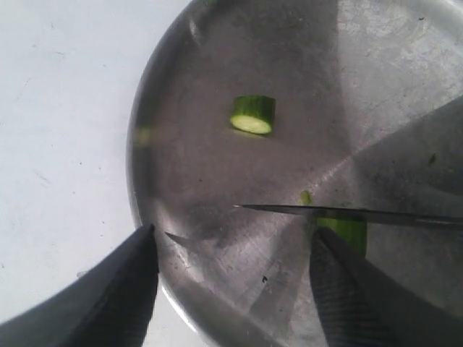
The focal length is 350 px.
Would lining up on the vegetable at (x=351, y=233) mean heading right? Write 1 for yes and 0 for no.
1
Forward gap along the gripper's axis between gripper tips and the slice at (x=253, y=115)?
About 66 mm.
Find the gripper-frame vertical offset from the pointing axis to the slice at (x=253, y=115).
Up 31 mm.
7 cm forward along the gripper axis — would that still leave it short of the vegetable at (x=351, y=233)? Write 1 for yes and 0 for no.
0
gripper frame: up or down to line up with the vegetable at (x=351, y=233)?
Down.
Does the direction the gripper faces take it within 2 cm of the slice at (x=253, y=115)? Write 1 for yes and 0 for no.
0
